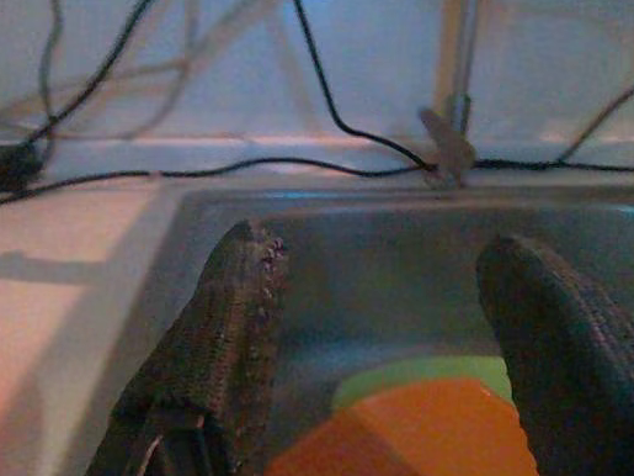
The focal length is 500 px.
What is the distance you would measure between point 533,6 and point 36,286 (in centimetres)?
50.5

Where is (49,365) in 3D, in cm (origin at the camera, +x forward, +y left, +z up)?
(24.3, 12.6, -6.0)

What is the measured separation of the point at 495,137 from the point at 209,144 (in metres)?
0.312

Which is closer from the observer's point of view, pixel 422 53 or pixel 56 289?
pixel 56 289

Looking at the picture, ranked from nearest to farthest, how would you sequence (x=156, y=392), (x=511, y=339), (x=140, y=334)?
(x=156, y=392)
(x=511, y=339)
(x=140, y=334)

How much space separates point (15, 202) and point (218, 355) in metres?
0.444

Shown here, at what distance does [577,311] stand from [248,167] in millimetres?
462

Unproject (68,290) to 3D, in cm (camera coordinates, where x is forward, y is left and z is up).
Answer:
(30.9, 15.0, -3.2)

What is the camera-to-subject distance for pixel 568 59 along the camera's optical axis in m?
0.518

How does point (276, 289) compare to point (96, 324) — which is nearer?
point (276, 289)

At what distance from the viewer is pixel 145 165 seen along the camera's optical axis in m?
0.496

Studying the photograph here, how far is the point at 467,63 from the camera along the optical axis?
45.6 cm

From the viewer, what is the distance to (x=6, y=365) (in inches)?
9.57

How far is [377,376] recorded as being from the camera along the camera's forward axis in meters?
0.477

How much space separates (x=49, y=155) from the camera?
48.0 centimetres

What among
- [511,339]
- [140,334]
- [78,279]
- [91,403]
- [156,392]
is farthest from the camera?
[78,279]

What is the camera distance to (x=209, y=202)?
0.439 m

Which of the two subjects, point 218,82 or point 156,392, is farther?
point 218,82

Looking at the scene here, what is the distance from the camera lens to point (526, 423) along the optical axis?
0.260ft

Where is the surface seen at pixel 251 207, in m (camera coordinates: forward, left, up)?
(0.437, 0.057, 0.026)

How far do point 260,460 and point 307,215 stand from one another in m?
0.370

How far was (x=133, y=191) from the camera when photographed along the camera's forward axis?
0.465m

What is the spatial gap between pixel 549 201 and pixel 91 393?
427 millimetres
